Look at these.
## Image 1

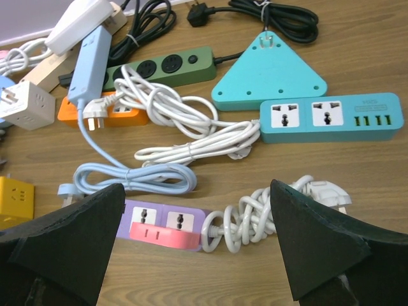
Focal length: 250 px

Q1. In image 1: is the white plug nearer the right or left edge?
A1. left

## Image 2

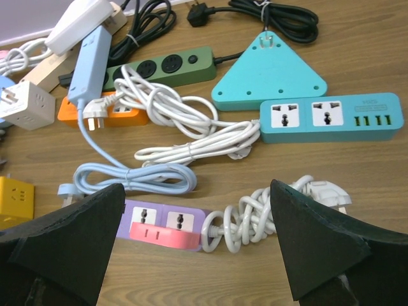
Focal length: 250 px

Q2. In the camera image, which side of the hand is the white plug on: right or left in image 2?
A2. left

